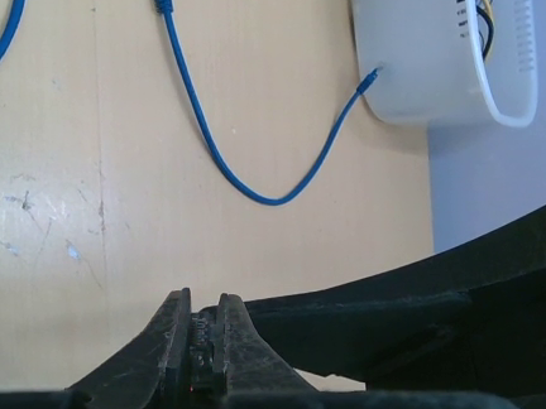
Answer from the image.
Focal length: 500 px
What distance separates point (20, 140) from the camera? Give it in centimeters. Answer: Somewhere near 29 centimeters.
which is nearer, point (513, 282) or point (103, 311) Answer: Point (513, 282) sits closer.
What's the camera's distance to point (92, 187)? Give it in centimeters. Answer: Around 32 centimeters.
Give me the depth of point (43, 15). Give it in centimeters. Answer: Around 31 centimeters.
